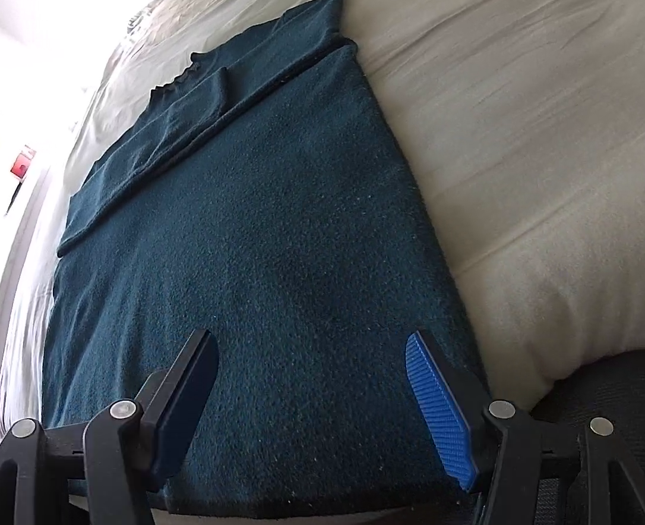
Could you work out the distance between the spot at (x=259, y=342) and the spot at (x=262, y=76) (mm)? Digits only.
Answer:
273
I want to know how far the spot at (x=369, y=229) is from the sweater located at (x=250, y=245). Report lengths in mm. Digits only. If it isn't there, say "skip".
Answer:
86
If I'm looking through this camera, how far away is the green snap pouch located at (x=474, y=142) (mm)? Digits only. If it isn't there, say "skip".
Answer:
skip
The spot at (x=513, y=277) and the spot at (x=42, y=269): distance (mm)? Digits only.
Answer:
677
